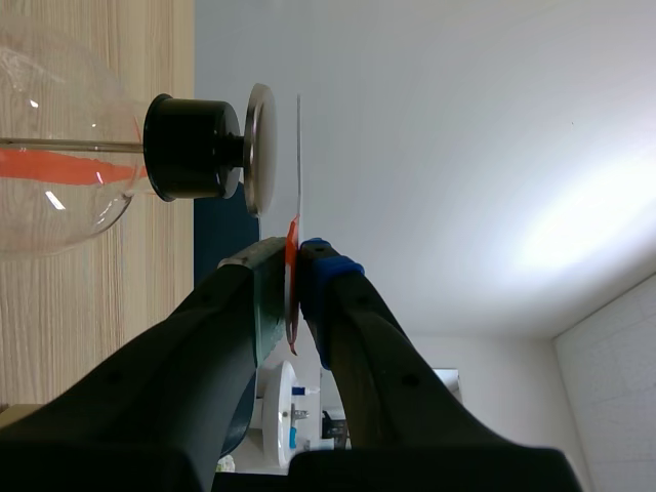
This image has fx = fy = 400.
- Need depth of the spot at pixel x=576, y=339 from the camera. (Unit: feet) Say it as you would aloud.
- Eight feet
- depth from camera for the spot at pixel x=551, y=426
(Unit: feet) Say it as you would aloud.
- Eight feet
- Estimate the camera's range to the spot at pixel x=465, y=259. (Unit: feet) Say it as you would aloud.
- Six feet
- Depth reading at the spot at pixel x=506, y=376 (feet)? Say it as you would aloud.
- Nine feet
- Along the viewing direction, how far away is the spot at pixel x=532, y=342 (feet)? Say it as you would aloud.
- Nine feet
